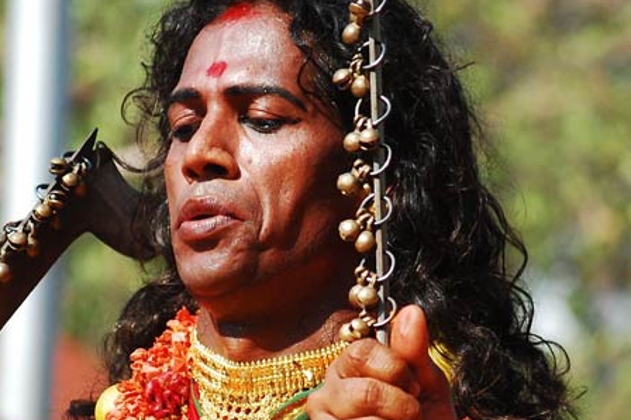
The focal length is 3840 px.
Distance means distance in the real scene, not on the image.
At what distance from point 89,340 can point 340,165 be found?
20029mm

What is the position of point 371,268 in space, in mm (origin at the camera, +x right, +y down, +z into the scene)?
(93, 98, 6405)

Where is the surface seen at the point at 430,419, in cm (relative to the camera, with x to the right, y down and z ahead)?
(15, 28, 517)

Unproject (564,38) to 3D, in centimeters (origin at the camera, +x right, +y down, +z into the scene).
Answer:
(180, -124, 2781)

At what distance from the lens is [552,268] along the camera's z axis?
87.9 ft

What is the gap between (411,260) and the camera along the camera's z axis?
7.01m

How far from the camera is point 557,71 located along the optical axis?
26944 mm

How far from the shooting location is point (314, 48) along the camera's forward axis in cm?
686

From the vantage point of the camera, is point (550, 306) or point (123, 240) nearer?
point (123, 240)

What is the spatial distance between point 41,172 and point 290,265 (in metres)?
10.2

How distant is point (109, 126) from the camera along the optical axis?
23.4 m

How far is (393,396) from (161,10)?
3193 millimetres

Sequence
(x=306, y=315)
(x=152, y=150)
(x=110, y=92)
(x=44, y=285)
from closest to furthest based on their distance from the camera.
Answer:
(x=306, y=315) → (x=152, y=150) → (x=44, y=285) → (x=110, y=92)

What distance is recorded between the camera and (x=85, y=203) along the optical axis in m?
7.51

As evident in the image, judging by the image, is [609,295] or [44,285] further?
[609,295]

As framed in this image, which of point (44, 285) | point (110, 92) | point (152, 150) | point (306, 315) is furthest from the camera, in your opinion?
point (110, 92)

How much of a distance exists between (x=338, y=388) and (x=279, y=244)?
1.56 meters

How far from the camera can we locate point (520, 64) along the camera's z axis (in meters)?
27.2

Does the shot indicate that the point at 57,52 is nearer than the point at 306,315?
No

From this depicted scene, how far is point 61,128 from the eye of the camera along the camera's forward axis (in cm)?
1706

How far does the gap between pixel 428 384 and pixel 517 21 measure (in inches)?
855

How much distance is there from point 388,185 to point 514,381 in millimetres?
418

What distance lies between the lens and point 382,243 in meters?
5.25
